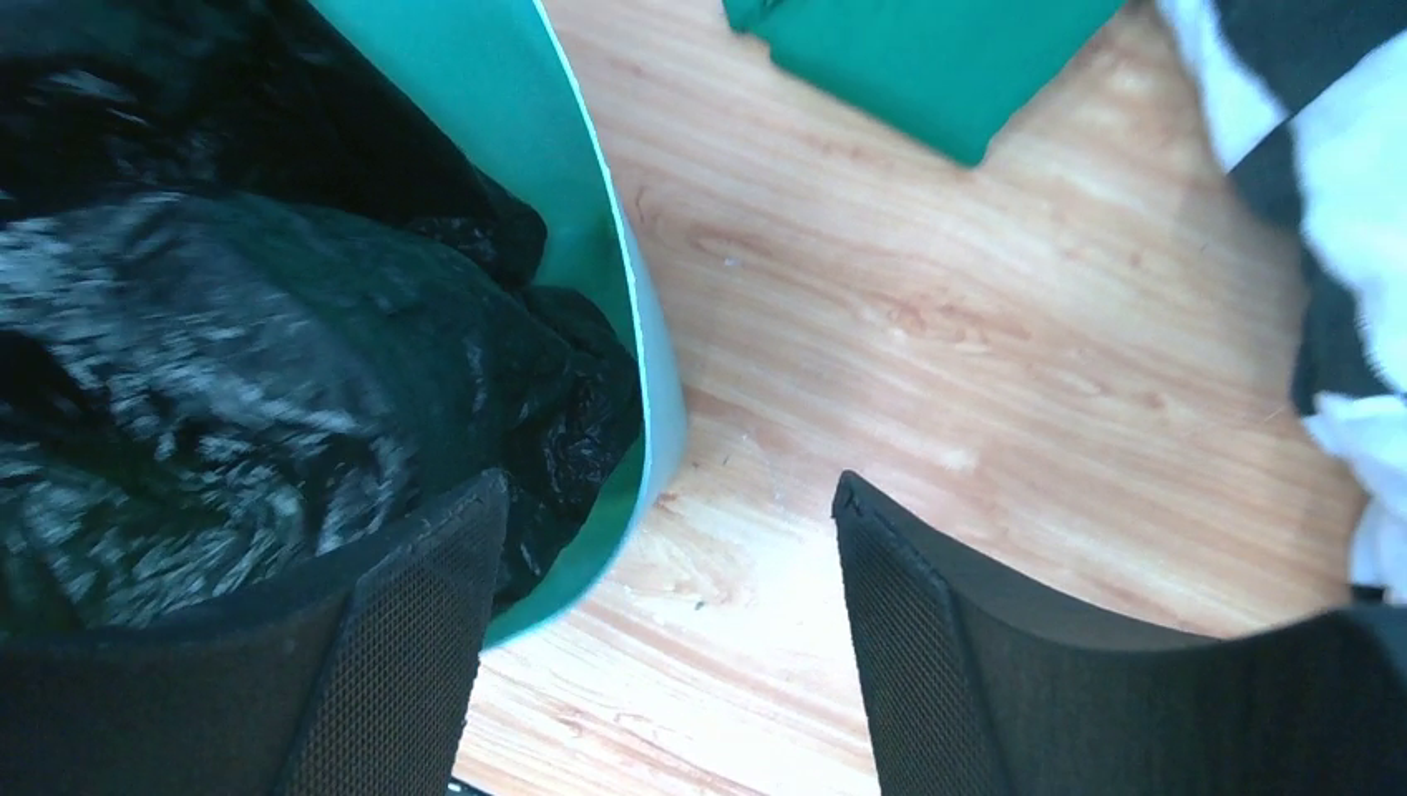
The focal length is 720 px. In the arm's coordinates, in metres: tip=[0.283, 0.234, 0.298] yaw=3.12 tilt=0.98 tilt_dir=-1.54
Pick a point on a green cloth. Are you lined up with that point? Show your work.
Green cloth: at (939, 65)
Where the gripper would land, going straight down: (725, 476)
Error right in the picture ≈ 0.121 m
Error up in the picture ≈ 0.229 m
Picture right, in the arm's axes = (cos(yaw), sin(yaw)) = (cos(3.12), sin(3.12)) = (-1.000, 0.022)
Picture up, in the arm's axes = (-sin(yaw), cos(yaw)) = (-0.022, -1.000)
Move = error right · picture right + error up · picture up = 0.121 · (-1.000, 0.022) + 0.229 · (-0.022, -1.000) = (-0.126, -0.226) m
Goal = tip + move = (0.283, 0.234) + (-0.126, -0.226) = (0.157, 0.008) m
Distance to move = √((-0.126)² + (-0.226)²) = 0.259 m
Lined up (within 0.02 m)? 0.259 ≥ 0.02, so no
